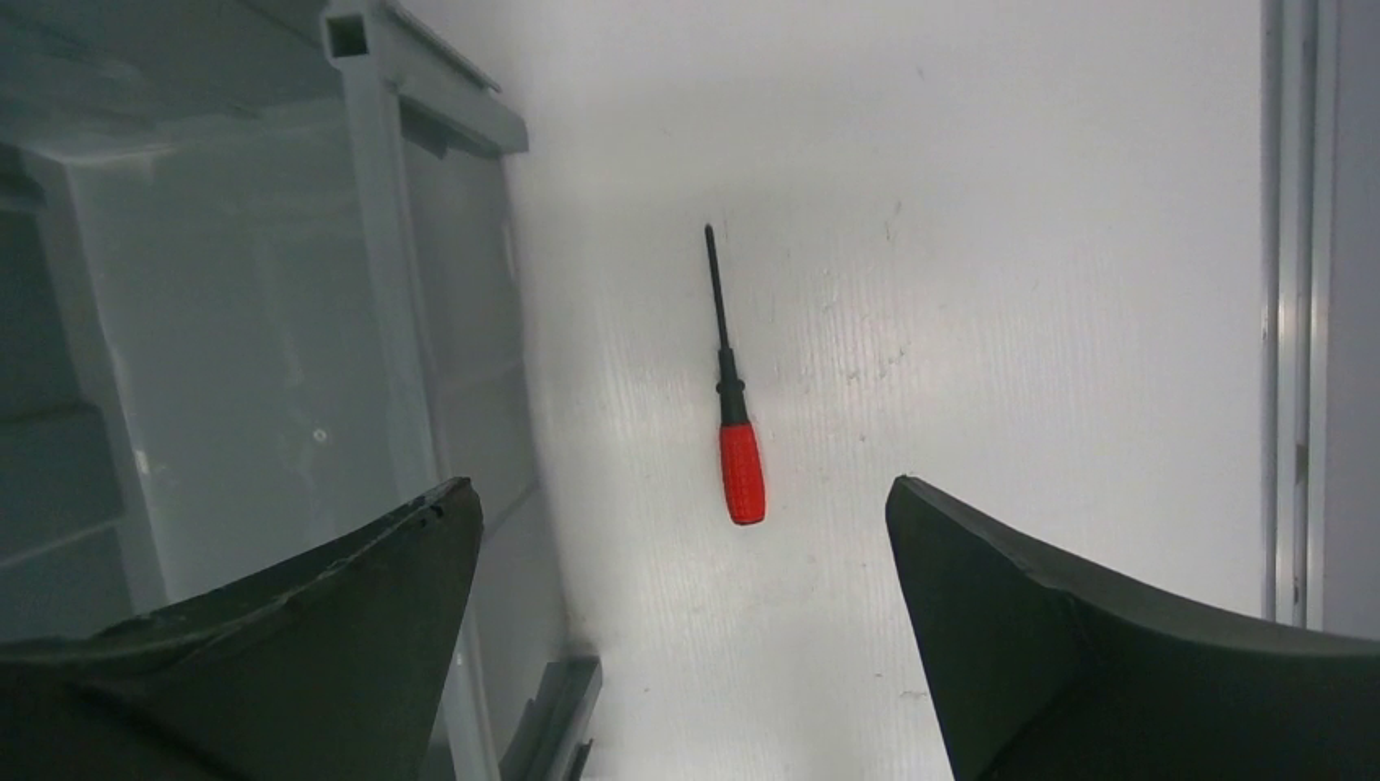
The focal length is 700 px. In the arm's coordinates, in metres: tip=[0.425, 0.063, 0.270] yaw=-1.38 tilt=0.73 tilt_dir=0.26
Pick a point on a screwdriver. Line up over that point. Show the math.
Screwdriver: pixel (728, 378)
Going straight down, the gripper lands at: (717, 358)
Offset right in the picture ≈ 0.006 m
Offset up in the picture ≈ -0.010 m
Picture right, in the arm's axes = (cos(yaw), sin(yaw)) = (cos(-1.38), sin(-1.38)) = (0.190, -0.982)
Picture up, in the arm's axes = (-sin(yaw), cos(yaw)) = (0.982, 0.190)
Move = offset right · picture right + offset up · picture up = 0.006 · (0.190, -0.982) + (-0.010) · (0.982, 0.190) = (-0.009, -0.008) m
Goal = tip + move = (0.425, 0.063) + (-0.009, -0.008) = (0.416, 0.055) m
Distance to move = √((-0.009)² + (-0.008)²) = 0.012 m
Lined up before the move (within 0.02 m)? 0.012 < 0.02, so yes
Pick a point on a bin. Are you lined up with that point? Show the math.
Bin: pixel (244, 326)
Going straight down, the gripper lands at: (717, 358)
Offset right in the picture ≈ -0.276 m
Offset up in the picture ≈ 0.018 m
Picture right, in the arm's axes = (cos(yaw), sin(yaw)) = (cos(-1.38), sin(-1.38)) = (0.190, -0.982)
Picture up, in the arm's axes = (-sin(yaw), cos(yaw)) = (0.982, 0.190)
Move = offset right · picture right + offset up · picture up = -0.276 · (0.190, -0.982) + 0.018 · (0.982, 0.190) = (-0.035, 0.274) m
Goal = tip + move = (0.425, 0.063) + (-0.035, 0.274) = (0.390, 0.337) m
Distance to move = √((-0.035)² + 0.274²) = 0.276 m
Lined up (within 0.02 m)? 0.276 ≥ 0.02, so no
